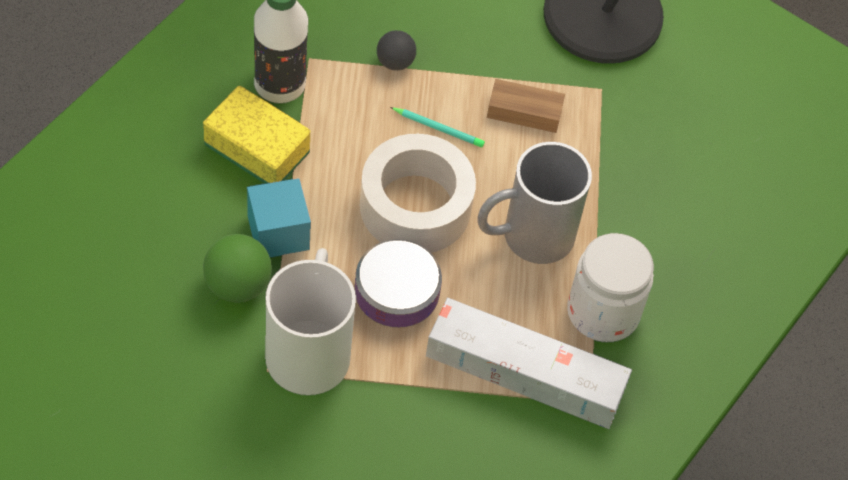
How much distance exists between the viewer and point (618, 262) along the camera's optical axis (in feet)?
6.06

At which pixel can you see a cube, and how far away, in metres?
(279, 217), 1.896 metres

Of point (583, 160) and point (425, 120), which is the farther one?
point (425, 120)

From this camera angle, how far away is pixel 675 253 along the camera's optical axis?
1.97 m

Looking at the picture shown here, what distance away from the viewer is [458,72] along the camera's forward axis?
207.5 cm

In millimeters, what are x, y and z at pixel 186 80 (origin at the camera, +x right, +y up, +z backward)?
(-251, 169, -2043)

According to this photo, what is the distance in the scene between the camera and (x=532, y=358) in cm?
184.8

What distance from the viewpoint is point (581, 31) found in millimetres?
2094

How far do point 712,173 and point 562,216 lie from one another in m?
0.23

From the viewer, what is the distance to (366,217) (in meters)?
1.95

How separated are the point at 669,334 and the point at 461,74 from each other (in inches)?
14.57

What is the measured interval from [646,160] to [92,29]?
121.2 cm

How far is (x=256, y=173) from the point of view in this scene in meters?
1.97

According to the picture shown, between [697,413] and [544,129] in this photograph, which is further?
[544,129]

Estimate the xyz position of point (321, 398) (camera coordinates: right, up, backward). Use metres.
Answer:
(-0.098, -0.152, -1.857)

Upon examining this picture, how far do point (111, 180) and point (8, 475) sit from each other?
0.34m

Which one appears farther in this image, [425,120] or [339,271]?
[425,120]

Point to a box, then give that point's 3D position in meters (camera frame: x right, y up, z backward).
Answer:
(527, 362), at (0.099, -0.117, -1.845)

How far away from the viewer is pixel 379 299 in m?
1.88
